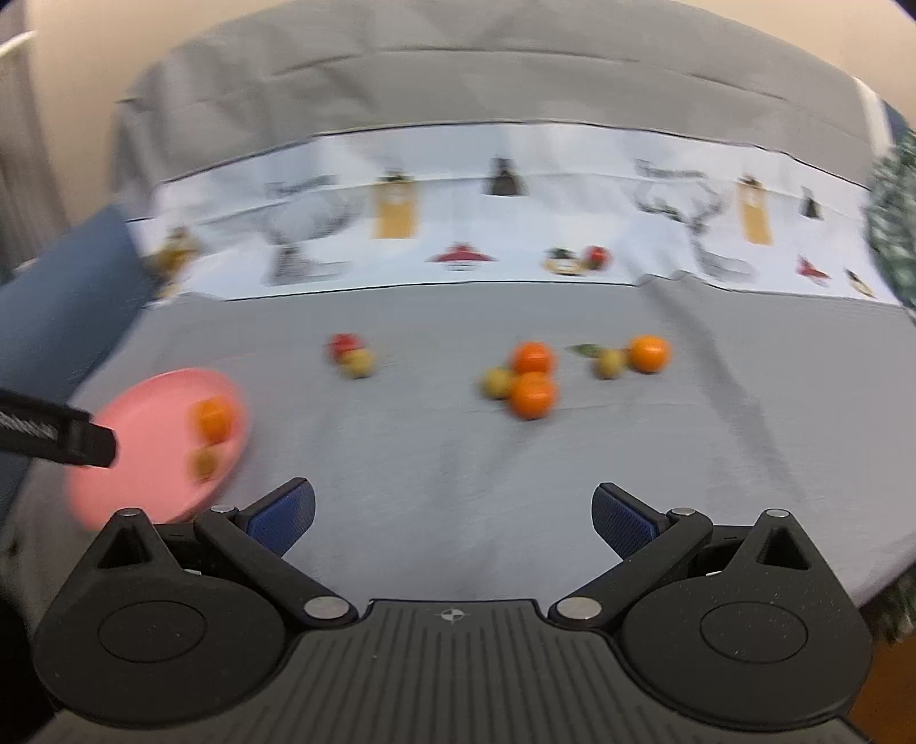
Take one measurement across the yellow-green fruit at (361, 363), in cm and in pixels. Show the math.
Real size ≈ 3.4 cm
Edge pixels: (341, 366), (375, 361)
Size in the image = √((375 - 341)² + (366 - 361)²) = 34 px
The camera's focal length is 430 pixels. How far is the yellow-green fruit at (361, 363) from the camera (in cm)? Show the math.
Depth = focal length · real size / size in the image = 430 · 3.4 / 34 = 43.0 cm
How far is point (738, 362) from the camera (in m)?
0.38
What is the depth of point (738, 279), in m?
0.51
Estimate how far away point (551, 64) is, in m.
0.53
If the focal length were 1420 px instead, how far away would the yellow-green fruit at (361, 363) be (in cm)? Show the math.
Depth = focal length · real size / size in the image = 1420 · 3.4 / 34 = 142.0 cm
